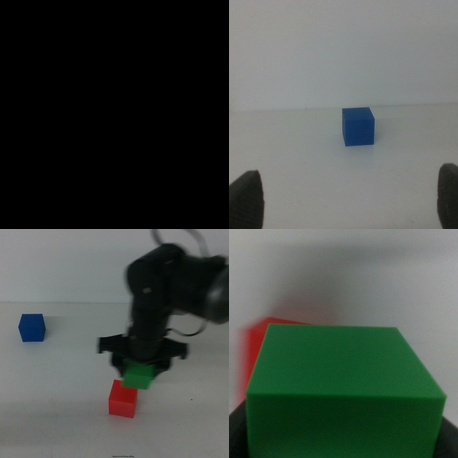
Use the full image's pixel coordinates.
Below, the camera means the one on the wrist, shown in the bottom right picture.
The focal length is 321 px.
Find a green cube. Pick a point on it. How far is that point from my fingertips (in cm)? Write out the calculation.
Where the fingertips would meet: pixel (329, 424), depth ≈ 11.9 cm
Green cube: pixel (343, 394), depth ≈ 8.3 cm
Forward = object depth - fingertip depth = 8.3 - 11.9 = -3.6 cm
Right of the fingertips ≈ 0.1 cm
Down from the fingertips ≈ -1.8 cm
Distance = sqrt(forward^2 + right^2 + down^2) = sqrt((-3.6)^2 + 0.1^2 + (-1.8)^2) = 4.0 cm
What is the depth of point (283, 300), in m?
0.208
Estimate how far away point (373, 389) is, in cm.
8.5
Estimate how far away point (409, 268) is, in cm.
20.1
